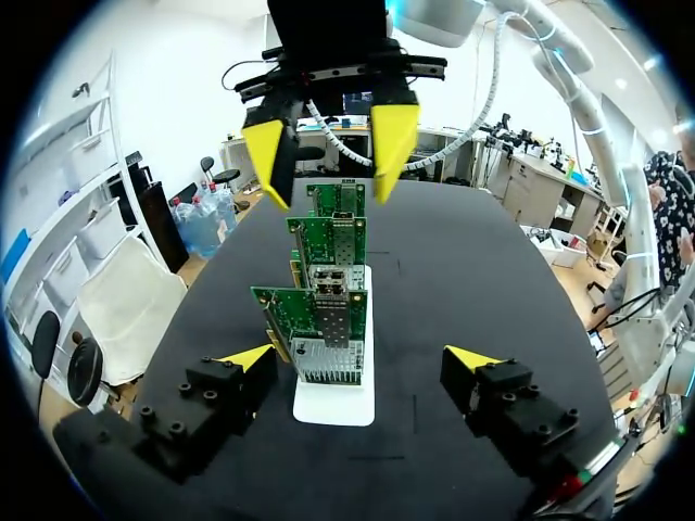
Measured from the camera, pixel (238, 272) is 344mm away.
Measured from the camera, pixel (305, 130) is 2017mm away.
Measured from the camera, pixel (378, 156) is 88mm away.
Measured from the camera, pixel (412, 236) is 428mm away.
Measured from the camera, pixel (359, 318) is 130mm away.
